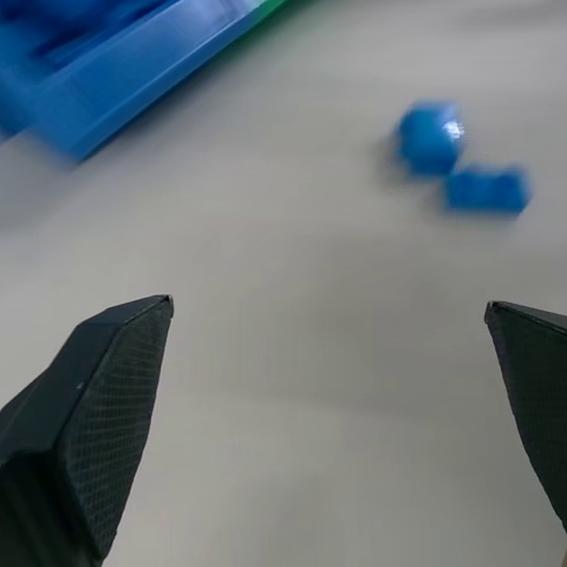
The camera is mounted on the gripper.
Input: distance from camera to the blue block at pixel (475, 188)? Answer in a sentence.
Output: The camera sees the blue block at pixel (475, 188) at a depth of 18.4 cm.
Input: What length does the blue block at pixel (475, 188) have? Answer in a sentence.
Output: End to end, the blue block at pixel (475, 188) spans about 3.2 cm.
